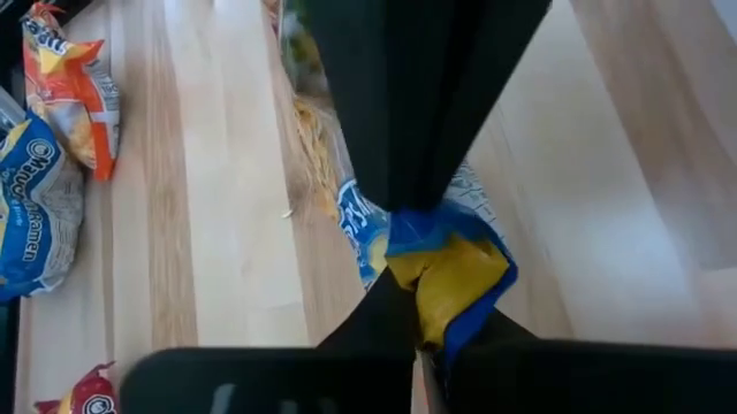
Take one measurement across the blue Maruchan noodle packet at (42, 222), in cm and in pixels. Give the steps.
Real span ≈ 13.4 cm
Opposite edges: (42, 120), (42, 291)
Apparent span = 291 - 120 = 171 px
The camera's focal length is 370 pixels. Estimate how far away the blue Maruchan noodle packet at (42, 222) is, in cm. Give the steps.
Distance = focal length · real span / apparent span = 370 · 13.4 / 171 = 29.0 cm
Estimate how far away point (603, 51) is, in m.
0.167
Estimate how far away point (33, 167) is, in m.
0.280
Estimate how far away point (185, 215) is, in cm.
27.1
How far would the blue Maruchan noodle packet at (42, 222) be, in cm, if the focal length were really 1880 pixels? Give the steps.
Distance = focal length · real span / apparent span = 1880 · 13.4 / 171 = 147.3 cm
